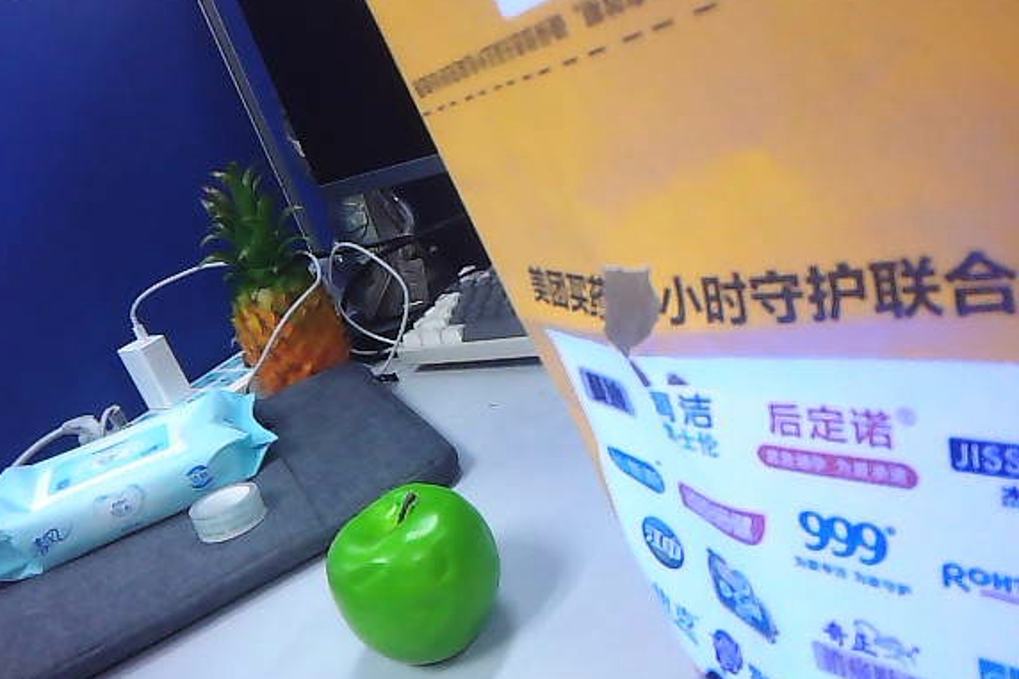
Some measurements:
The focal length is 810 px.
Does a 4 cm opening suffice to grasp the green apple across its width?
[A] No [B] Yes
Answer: A
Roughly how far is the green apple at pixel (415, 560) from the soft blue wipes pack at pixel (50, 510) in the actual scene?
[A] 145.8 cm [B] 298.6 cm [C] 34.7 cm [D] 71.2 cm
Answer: C
